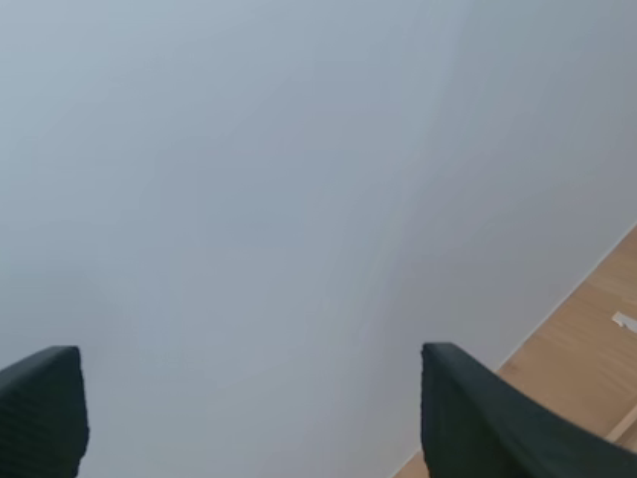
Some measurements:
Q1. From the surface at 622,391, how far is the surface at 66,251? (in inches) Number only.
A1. 18.8

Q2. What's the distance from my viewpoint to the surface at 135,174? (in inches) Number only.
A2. 15.0

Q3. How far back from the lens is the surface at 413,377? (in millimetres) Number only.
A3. 614

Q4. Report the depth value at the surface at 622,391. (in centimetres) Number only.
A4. 53.7

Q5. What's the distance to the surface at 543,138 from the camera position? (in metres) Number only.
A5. 0.567

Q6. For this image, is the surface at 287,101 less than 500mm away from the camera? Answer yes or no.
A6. Yes

